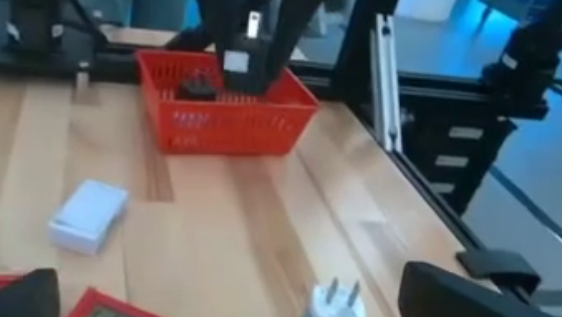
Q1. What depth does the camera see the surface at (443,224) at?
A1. 481 mm

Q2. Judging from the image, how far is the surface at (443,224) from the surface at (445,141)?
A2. 260 mm

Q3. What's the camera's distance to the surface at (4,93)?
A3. 495 mm

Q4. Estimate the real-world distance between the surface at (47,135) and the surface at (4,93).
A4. 92 mm

